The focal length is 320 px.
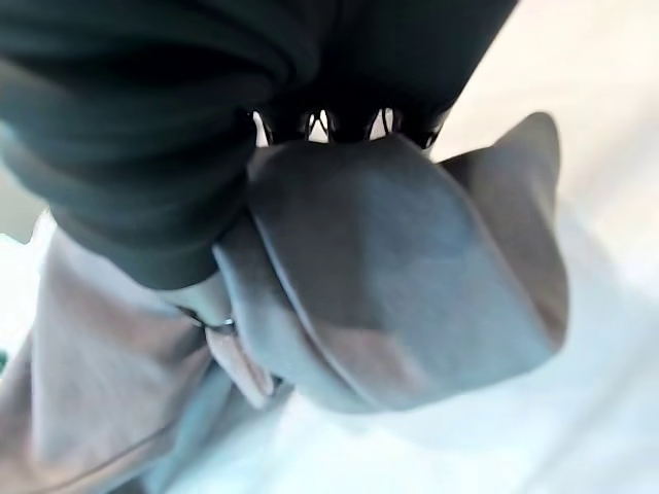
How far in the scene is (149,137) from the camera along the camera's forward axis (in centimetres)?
5.3

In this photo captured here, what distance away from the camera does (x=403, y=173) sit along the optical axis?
8.3 centimetres

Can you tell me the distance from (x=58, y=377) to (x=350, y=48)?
136 millimetres

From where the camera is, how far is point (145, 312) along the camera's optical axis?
0.365 ft

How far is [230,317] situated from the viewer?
0.099 m

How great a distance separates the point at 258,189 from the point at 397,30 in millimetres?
44

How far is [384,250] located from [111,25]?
6.5 cm

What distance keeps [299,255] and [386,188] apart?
28 mm

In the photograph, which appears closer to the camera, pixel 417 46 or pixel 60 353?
pixel 417 46

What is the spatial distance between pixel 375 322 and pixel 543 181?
0.065 metres

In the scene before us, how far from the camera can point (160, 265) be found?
76 mm

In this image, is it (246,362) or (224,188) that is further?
(246,362)

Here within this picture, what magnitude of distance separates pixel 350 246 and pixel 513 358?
0.168 feet

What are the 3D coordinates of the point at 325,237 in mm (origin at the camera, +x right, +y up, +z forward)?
(3, 6, 80)

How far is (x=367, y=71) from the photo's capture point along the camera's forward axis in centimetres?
7.2

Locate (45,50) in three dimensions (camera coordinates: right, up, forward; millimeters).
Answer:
(-34, 27, 41)

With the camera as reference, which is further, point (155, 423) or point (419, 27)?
point (155, 423)

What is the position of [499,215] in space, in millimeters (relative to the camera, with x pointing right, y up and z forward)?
(51, 13, 89)

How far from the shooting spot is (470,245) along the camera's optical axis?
8.0 cm

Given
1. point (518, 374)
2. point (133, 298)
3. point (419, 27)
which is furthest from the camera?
point (133, 298)

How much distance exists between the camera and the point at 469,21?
0.216ft

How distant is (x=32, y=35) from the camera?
3.9 centimetres

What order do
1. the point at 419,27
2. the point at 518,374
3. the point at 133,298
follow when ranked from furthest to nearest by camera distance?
the point at 133,298
the point at 518,374
the point at 419,27
